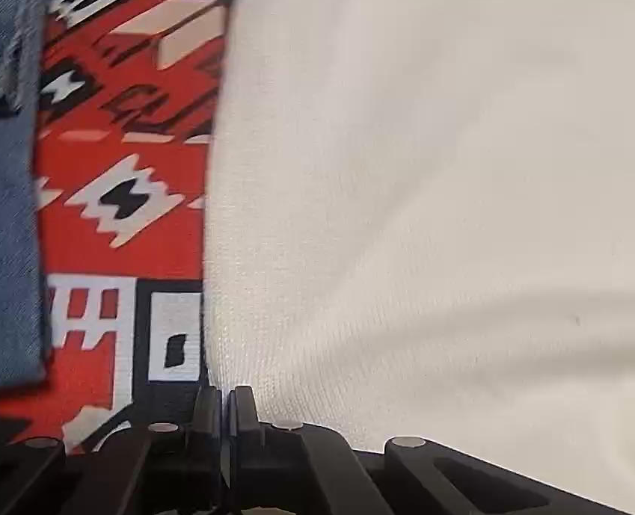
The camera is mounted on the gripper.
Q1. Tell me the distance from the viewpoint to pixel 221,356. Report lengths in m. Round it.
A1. 0.16

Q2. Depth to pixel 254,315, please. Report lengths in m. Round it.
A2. 0.17

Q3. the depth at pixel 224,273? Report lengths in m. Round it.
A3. 0.17

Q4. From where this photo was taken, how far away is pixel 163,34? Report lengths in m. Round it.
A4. 0.20

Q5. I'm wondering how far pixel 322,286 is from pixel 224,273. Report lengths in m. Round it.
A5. 0.03

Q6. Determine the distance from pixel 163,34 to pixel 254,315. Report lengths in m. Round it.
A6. 0.12

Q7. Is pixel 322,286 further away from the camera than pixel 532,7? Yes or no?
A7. No.

